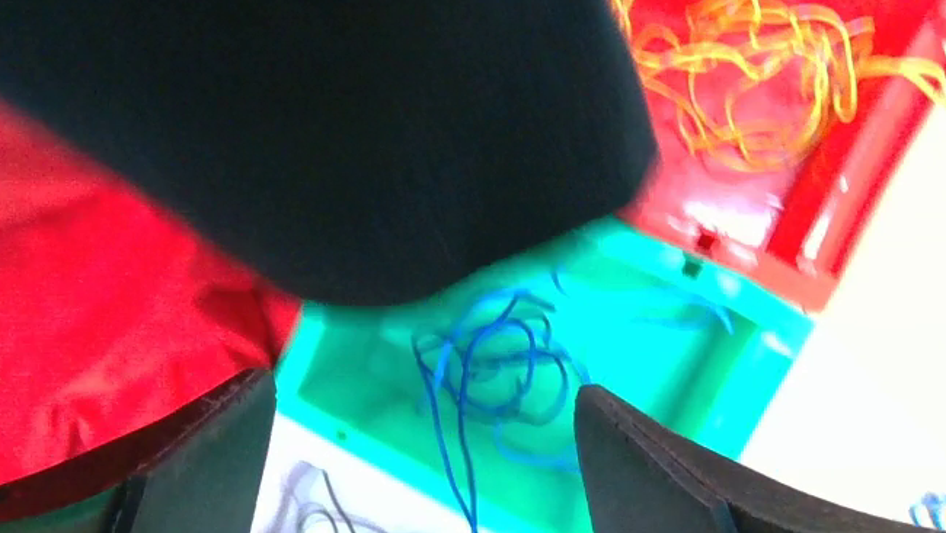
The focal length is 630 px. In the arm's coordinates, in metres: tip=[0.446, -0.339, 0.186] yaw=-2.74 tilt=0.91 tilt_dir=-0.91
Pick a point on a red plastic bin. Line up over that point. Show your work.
Red plastic bin: at (772, 224)
Spot straight below the gripper: (529, 352)
Offset right in the image ~ 0.102 m
Offset up in the image ~ 0.058 m
Image right, in the arm's axes = (cos(yaw), sin(yaw)) = (cos(-2.74), sin(-2.74)) = (-0.920, -0.391)
Image up, in the arm's axes = (-sin(yaw), cos(yaw)) = (0.391, -0.920)
Move = offset right * image right + offset up * image up = 0.102 * (-0.920, -0.391) + 0.058 * (0.391, -0.920) = (-0.071, -0.093) m
Goal = tip + move = (0.446, -0.339) + (-0.071, -0.093) = (0.375, -0.432) m
Length of the move = sqrt((-0.071)**2 + (-0.093)**2) = 0.117 m
Lined up already (within 0.02 m)? 0.117 >= 0.02, so no
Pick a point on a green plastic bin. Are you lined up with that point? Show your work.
Green plastic bin: at (699, 374)
Spot straight below the gripper: (529, 352)
Offset right in the image ~ 0.074 m
Offset up in the image ~ -0.007 m
Image right, in the arm's axes = (cos(yaw), sin(yaw)) = (cos(-2.74), sin(-2.74)) = (-0.920, -0.391)
Image up, in the arm's axes = (-sin(yaw), cos(yaw)) = (0.391, -0.920)
Move = offset right * image right + offset up * image up = 0.074 * (-0.920, -0.391) + (-0.007) * (0.391, -0.920) = (-0.071, -0.022) m
Goal = tip + move = (0.446, -0.339) + (-0.071, -0.022) = (0.375, -0.361) m
Length of the move = sqrt((-0.071)**2 + (-0.022)**2) = 0.074 m
Lined up (within 0.02 m)? 0.074 >= 0.02, so no
